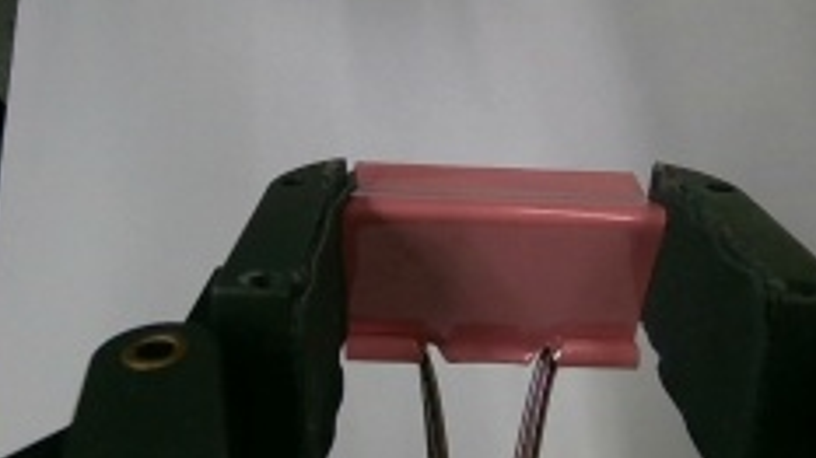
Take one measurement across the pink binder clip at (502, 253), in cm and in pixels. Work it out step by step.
True span: about 2.3 cm
Edge pixels: (498, 363), (506, 171)
Span in pixels = sqrt((506 - 498)^2 + (363 - 171)^2) = 192 px
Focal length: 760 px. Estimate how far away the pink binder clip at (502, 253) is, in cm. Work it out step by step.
Distance from the camera = focal length * true span / span in pixels = 760 * 2.3 / 192 = 9.1 cm
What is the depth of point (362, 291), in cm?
8.8
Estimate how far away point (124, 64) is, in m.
0.26
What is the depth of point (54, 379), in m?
0.21
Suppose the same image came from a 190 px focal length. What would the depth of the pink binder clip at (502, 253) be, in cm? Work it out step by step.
Distance from the camera = focal length * true span / span in pixels = 190 * 2.3 / 192 = 2.3 cm
